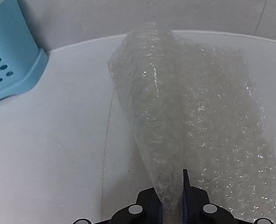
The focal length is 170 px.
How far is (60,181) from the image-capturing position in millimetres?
141

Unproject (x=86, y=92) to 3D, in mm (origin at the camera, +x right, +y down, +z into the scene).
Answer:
(-58, -22, 190)

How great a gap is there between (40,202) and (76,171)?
5.2 centimetres

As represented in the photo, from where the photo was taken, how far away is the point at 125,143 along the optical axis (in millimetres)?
149

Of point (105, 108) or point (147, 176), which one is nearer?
point (147, 176)

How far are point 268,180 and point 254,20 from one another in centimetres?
21.6

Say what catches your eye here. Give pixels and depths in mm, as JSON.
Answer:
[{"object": "bubble wrap sheet", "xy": [201, 119], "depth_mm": 148}]

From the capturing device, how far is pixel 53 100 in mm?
196

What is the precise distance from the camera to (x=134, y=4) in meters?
0.20

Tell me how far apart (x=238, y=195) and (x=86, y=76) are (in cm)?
20.2

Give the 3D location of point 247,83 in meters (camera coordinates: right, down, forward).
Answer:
(0.118, -0.036, 0.163)

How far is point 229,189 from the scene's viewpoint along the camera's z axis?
0.367 feet

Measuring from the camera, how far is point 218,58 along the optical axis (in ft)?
0.62

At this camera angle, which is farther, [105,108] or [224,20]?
[224,20]

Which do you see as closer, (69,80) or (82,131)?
(82,131)

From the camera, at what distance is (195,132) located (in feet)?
0.47

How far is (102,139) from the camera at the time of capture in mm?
155

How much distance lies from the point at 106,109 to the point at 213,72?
0.12 m
